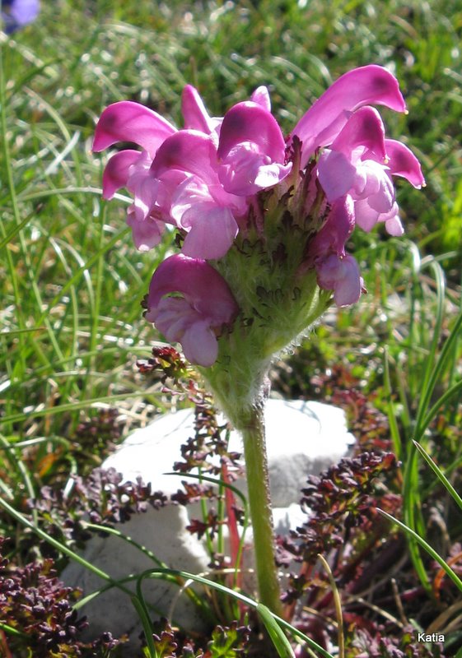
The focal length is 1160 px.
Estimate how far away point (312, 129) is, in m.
0.222
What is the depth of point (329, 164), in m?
0.202
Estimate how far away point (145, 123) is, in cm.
22.4
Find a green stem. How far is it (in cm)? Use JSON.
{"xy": [261, 508], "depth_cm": 23.4}
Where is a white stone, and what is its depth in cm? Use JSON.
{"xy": [166, 525], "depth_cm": 26.8}
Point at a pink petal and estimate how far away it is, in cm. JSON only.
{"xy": [345, 104], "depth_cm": 22.0}
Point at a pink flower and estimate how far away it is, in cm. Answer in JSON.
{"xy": [245, 169], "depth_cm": 19.9}
